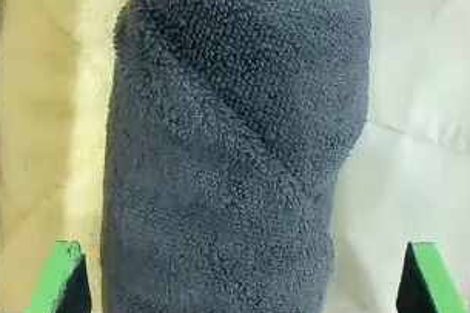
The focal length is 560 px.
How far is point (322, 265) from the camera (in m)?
0.175
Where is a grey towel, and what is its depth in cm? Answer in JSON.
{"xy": [239, 141], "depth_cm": 15.6}
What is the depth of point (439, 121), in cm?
27.4
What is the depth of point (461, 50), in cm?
26.3
